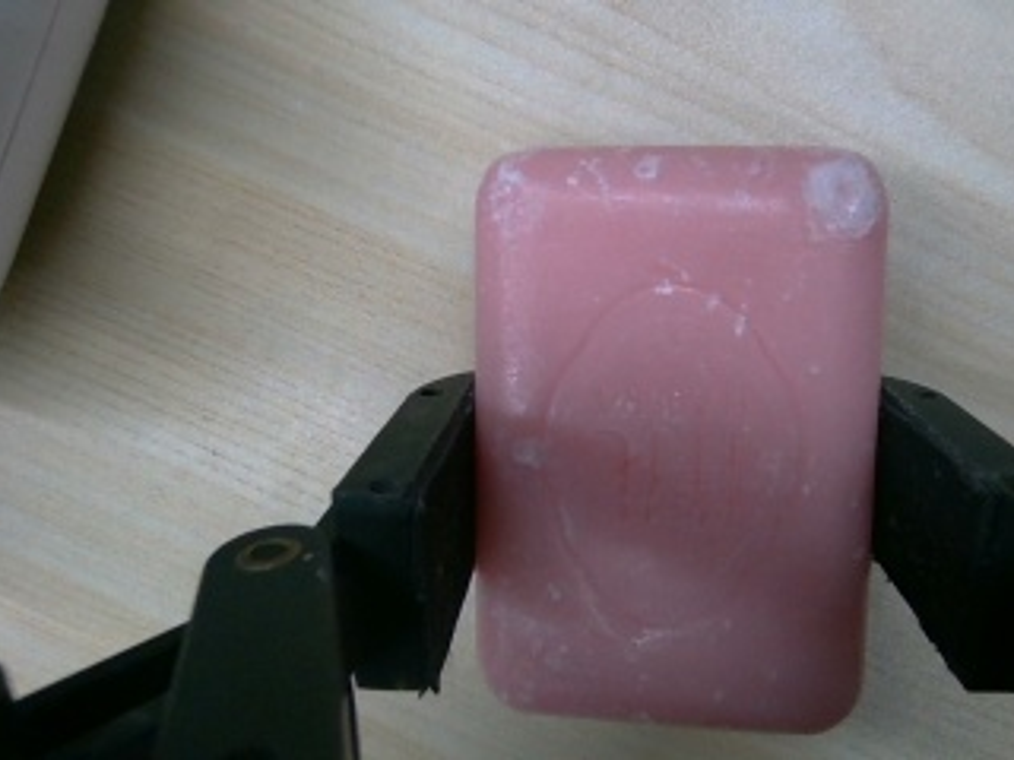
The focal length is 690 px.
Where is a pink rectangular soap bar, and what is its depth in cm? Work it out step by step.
Pixel: (679, 261)
Endpoints: (681, 150), (681, 720)
Apparent size = 720 - 150 = 570 px
Real size ≈ 6.8 cm
Distance = focal length × real size / apparent size = 690 × 6.8 / 570 = 8.2 cm
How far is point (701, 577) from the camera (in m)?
0.08
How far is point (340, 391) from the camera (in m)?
0.12
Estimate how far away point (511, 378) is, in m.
0.08
